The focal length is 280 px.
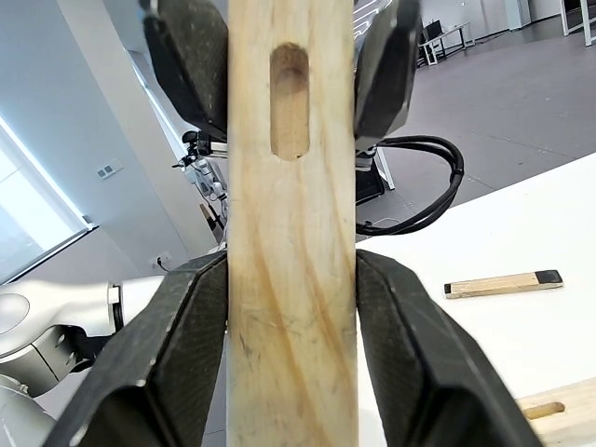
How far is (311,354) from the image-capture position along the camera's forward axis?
83 mm

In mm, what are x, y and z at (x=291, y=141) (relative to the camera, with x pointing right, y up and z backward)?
(-1, 32, -90)

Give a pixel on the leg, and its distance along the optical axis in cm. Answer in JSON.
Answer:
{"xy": [292, 308], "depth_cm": 8.4}

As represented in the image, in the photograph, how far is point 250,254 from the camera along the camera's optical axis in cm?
8.5

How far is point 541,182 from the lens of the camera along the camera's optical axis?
0.54 meters

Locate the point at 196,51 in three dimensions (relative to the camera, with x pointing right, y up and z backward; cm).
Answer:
(-2.5, 4.9, -7.4)

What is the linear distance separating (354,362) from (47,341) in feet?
0.97

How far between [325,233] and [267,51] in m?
0.06

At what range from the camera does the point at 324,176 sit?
84 millimetres

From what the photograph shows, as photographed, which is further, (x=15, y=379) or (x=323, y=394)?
(x=15, y=379)

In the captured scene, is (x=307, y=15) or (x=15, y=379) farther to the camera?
(x=15, y=379)

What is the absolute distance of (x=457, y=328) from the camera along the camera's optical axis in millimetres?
59

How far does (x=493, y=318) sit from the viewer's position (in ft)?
1.20

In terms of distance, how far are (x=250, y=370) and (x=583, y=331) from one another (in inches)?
15.59

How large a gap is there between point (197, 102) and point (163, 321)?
60 mm

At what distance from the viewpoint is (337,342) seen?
8.3cm

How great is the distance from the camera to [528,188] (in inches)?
21.52

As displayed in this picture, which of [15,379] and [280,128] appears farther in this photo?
[15,379]
